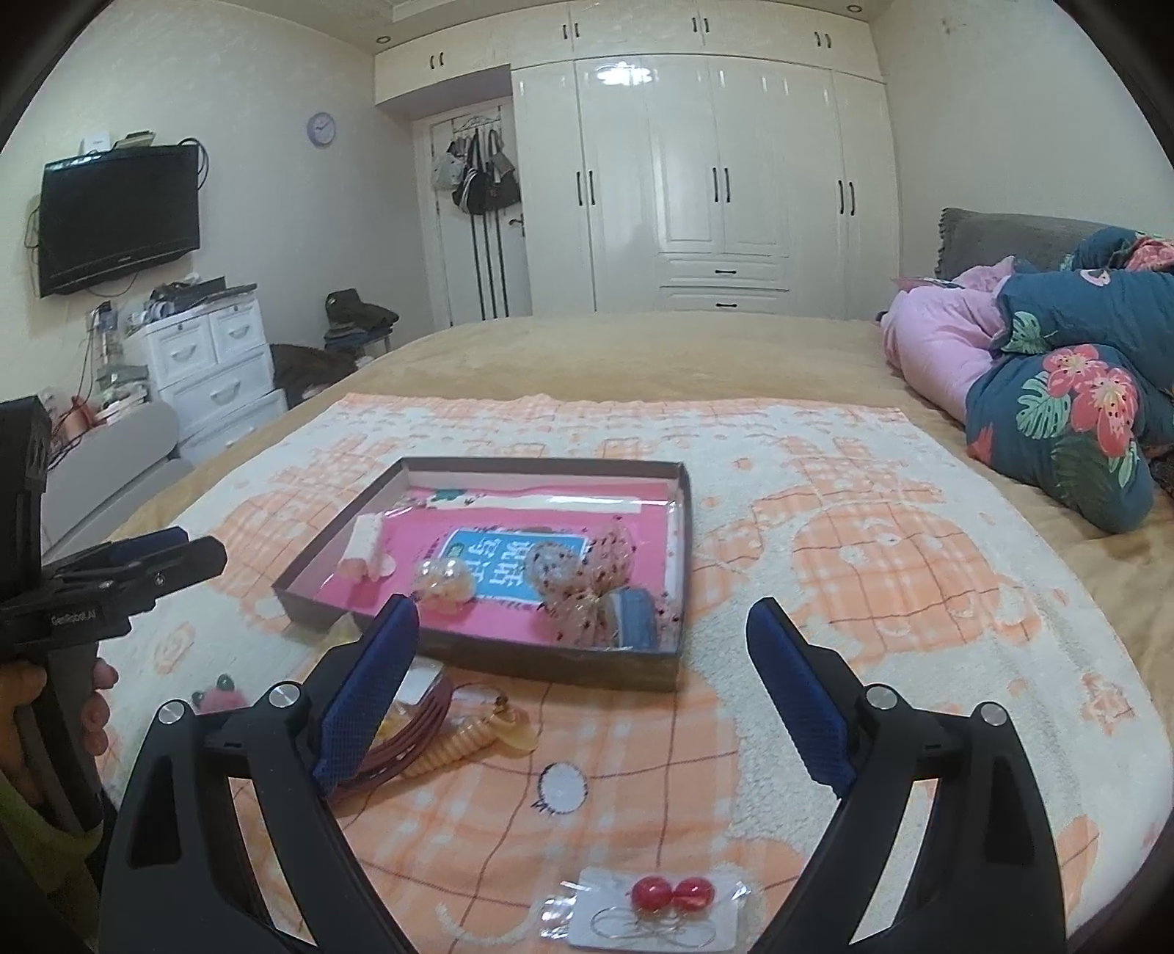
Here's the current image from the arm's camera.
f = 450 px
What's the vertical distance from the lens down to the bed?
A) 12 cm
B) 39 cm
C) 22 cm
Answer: C)
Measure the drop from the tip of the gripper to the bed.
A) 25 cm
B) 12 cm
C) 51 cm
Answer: B)
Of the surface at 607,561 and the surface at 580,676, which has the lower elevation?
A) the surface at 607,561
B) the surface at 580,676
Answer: B)
